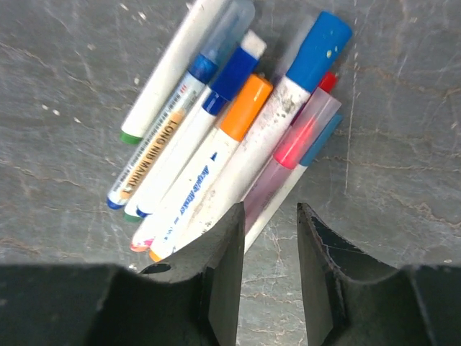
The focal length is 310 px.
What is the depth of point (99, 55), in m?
0.167
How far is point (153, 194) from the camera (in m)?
0.166
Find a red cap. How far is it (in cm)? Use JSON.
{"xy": [328, 83], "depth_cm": 14.5}
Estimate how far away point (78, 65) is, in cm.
17.0
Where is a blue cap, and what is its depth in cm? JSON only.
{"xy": [330, 34], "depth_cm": 12.8}
